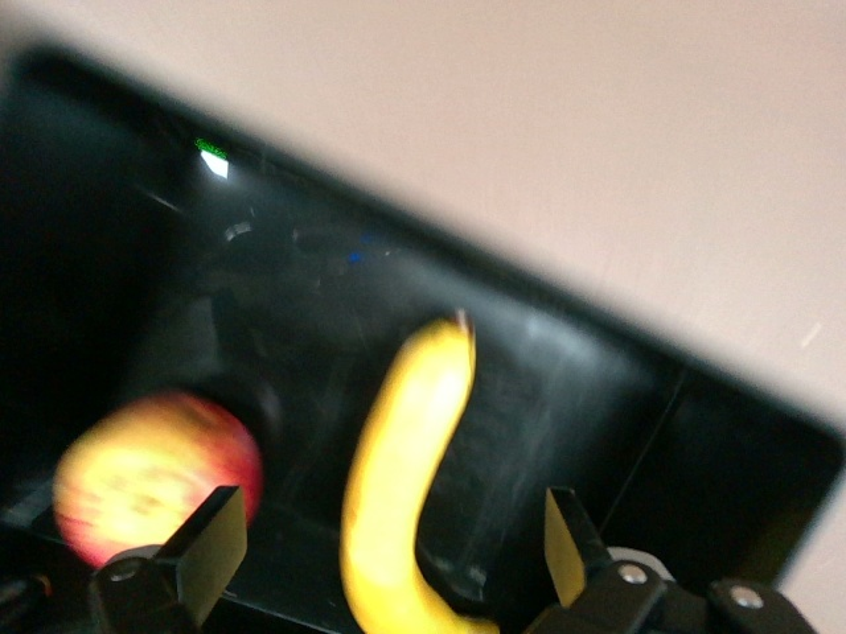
Is a banana visible? Answer yes or no.
Yes
